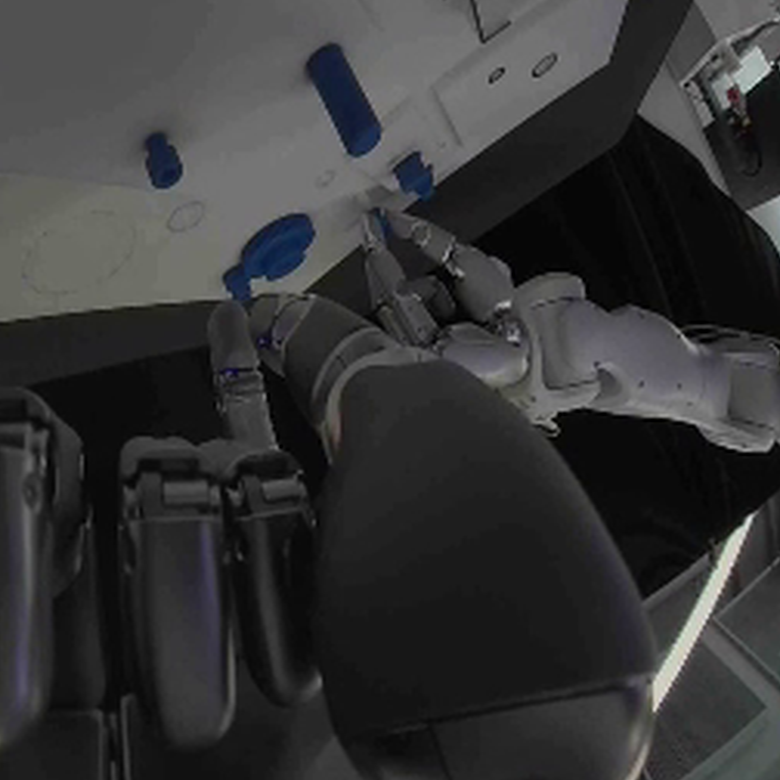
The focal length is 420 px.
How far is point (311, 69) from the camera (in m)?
0.151
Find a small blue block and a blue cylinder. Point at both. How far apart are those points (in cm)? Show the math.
Small blue block: at (165, 168), depth ≈ 13.9 cm
Blue cylinder: at (345, 103), depth ≈ 14.6 cm
Offset across the image ≈ 7.0 cm
Depth offset = 14.6 − 13.9 = 0.7 cm
Total distance = √(offset across the image² + depth offset²) = √(7.0² + 0.7²) = 7.0 cm
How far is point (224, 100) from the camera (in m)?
0.147
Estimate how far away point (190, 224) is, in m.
0.227
